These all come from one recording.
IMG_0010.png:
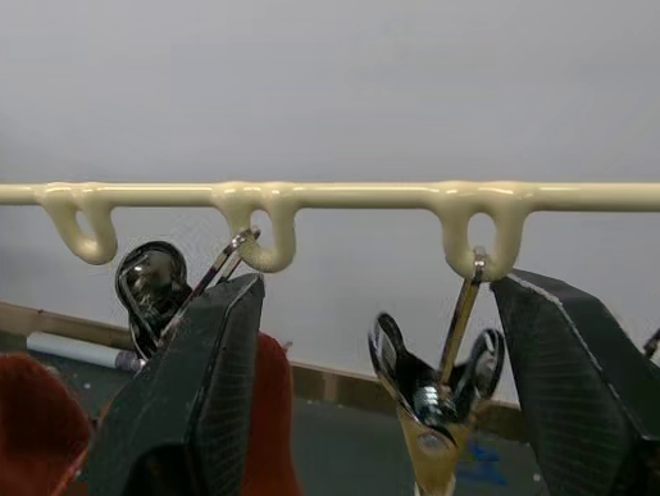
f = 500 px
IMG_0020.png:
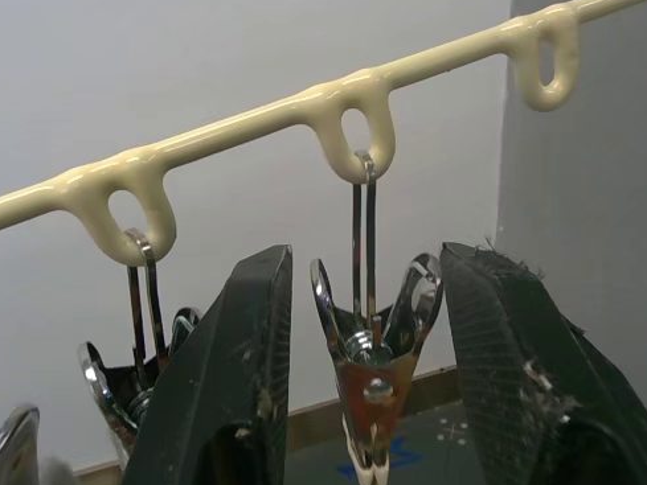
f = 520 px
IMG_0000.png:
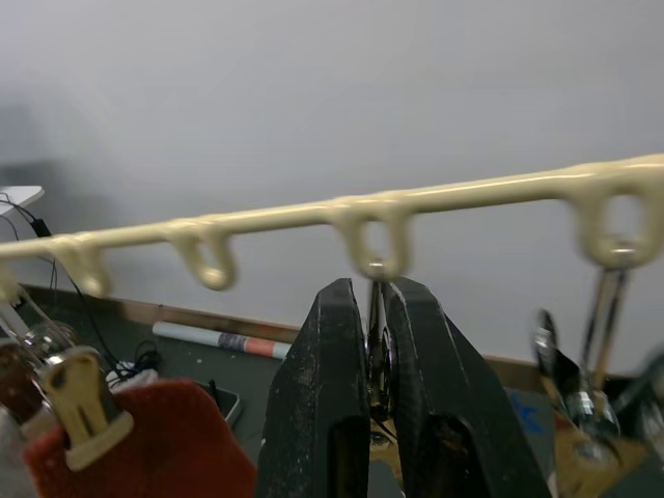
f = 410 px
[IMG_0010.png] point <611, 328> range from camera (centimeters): 7.3
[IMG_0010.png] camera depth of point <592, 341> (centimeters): 7.0
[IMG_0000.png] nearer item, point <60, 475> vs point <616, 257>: point <616, 257>
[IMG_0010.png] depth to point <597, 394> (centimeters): 6.5
